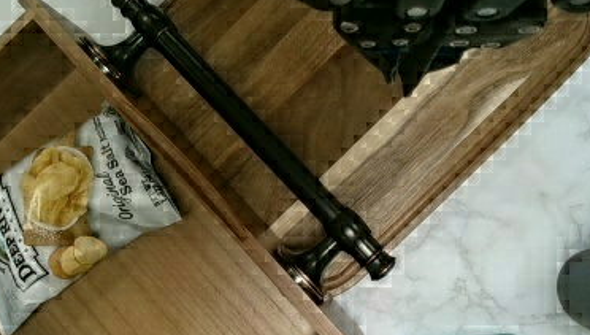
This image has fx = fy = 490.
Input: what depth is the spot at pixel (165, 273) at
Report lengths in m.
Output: 0.425 m
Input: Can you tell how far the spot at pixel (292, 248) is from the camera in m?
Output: 0.436 m
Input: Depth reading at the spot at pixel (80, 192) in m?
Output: 0.392 m
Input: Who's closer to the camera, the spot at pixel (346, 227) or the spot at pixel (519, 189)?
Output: the spot at pixel (346, 227)
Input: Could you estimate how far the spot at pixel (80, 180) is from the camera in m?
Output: 0.396 m
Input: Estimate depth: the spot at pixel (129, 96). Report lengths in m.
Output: 0.380 m
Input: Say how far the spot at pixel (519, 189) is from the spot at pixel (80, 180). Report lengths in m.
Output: 0.373 m
